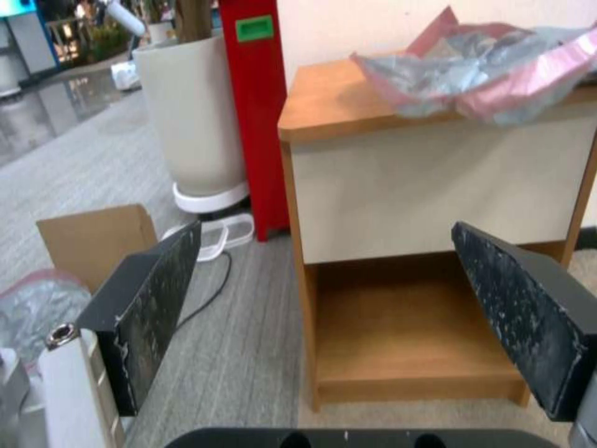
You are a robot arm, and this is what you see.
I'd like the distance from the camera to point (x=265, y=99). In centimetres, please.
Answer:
~85.4 cm.
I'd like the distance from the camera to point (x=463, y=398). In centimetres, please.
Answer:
~57.2 cm.
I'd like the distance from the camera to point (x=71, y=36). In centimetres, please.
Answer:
~528.5 cm.
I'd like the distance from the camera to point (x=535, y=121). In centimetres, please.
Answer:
~34.6 cm.
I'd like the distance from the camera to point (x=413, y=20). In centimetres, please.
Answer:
~62.7 cm.
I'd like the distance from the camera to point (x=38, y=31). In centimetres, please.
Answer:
~498.8 cm.
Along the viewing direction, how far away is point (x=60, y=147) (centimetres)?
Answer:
~222.3 cm.
